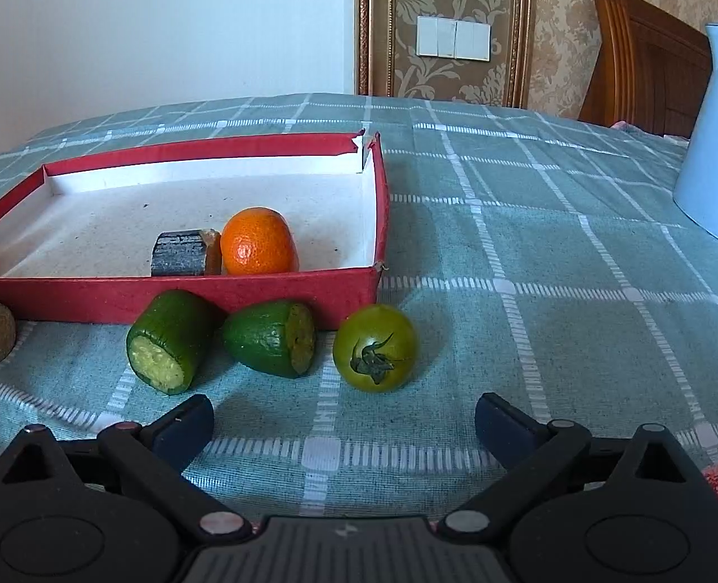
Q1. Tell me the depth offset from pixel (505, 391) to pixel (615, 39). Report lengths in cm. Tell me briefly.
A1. With pixel (505, 391) set to zero depth, pixel (615, 39) sits at 58.6 centimeters.

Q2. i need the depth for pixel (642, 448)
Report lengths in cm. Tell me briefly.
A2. Pixel (642, 448) is at a depth of 7.0 centimeters.

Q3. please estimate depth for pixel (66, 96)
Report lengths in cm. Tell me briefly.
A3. Pixel (66, 96) appears at a camera distance of 69.2 centimeters.

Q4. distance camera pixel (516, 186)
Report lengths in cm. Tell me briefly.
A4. Pixel (516, 186) lies at roughly 33.6 centimeters from the camera.

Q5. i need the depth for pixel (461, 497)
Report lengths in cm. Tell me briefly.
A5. The camera sees pixel (461, 497) at a depth of 12.7 centimeters.

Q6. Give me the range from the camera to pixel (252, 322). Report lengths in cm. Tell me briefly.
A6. Pixel (252, 322) is at a depth of 15.9 centimeters.

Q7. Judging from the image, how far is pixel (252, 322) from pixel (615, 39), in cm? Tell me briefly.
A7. Between pixel (252, 322) and pixel (615, 39), the distance is 110.3 centimeters.

